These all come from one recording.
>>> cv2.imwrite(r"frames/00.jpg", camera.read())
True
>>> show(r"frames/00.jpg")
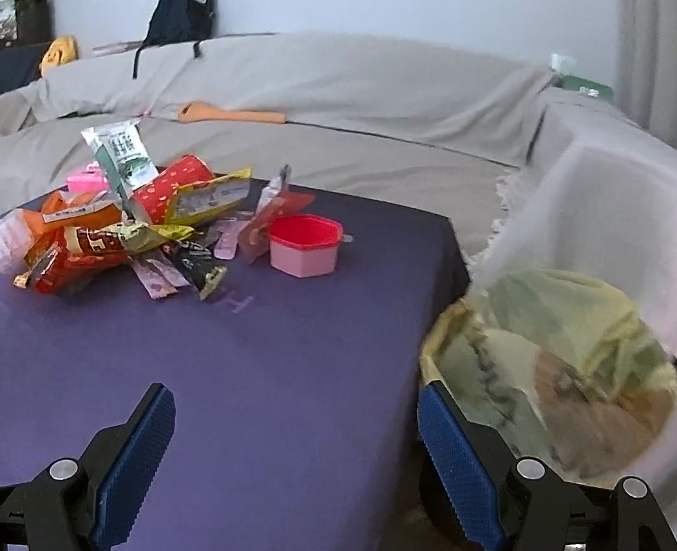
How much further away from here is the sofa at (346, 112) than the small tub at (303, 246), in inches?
The sofa at (346, 112) is 28.7 in farther back.
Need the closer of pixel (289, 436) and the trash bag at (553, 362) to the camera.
That's pixel (289, 436).
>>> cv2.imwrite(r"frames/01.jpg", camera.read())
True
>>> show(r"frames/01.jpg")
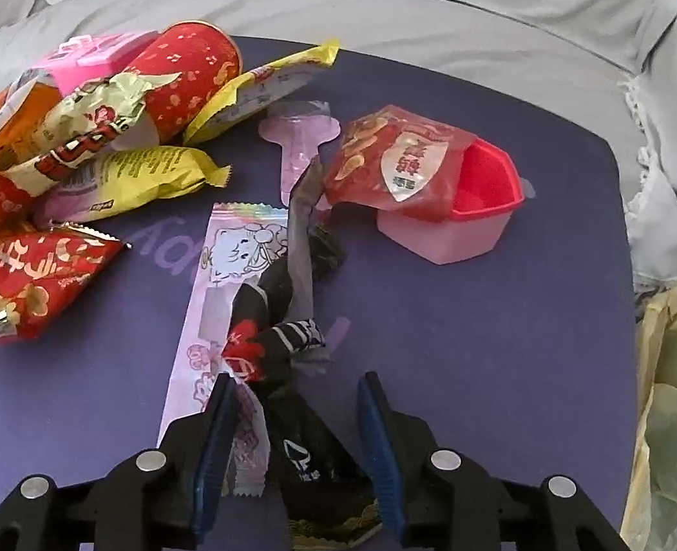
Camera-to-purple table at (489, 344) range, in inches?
Depth: 5.8 in.
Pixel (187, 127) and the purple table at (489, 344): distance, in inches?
~7.4 in
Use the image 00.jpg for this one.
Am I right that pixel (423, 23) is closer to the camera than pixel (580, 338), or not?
No.
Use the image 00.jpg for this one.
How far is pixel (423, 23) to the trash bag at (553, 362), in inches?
The distance is about 47.2 in.
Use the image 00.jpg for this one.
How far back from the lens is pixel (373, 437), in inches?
Roughly 8.3 in.
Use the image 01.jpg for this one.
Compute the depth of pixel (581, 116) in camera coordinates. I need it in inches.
14.8 in from the camera.
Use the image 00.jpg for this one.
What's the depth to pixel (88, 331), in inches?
Roughly 10.0 in.
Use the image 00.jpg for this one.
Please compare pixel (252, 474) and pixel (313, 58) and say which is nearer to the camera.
Going with pixel (252, 474).
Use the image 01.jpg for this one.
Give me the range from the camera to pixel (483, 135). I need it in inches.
9.8 in.
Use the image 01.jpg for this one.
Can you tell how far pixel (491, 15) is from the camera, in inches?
The depth is 23.9 in.
